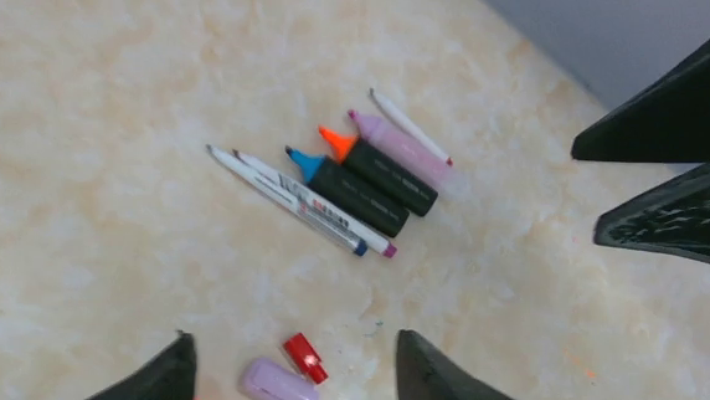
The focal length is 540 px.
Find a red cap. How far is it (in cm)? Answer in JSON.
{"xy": [301, 350], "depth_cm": 33.6}
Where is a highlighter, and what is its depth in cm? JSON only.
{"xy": [359, 157], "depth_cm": 38.5}
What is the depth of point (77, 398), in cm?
31.3
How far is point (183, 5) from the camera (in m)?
0.417
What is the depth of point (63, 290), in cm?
33.1
